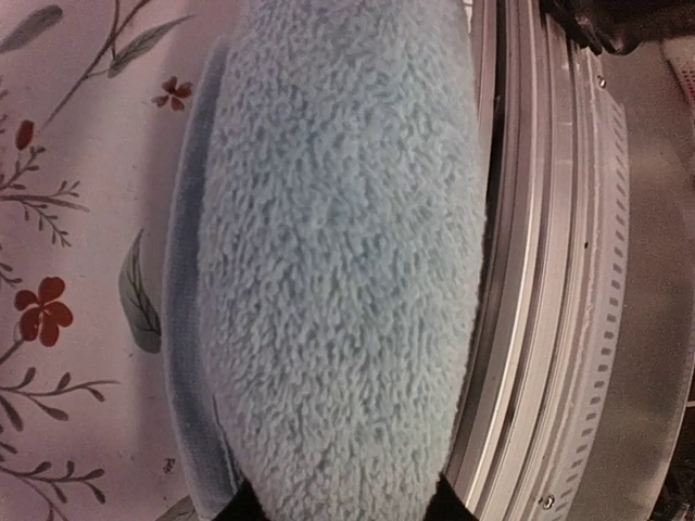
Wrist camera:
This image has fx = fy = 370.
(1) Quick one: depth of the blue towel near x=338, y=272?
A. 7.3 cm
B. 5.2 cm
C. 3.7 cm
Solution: B
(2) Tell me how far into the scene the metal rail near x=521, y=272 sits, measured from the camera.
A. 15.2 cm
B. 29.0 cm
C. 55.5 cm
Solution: A
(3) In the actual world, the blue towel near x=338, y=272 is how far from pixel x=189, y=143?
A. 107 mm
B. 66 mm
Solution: B
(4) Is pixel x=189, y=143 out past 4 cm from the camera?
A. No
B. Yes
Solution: B
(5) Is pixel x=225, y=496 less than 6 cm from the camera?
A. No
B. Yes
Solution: A
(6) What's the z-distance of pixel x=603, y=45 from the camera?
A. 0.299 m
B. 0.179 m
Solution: B
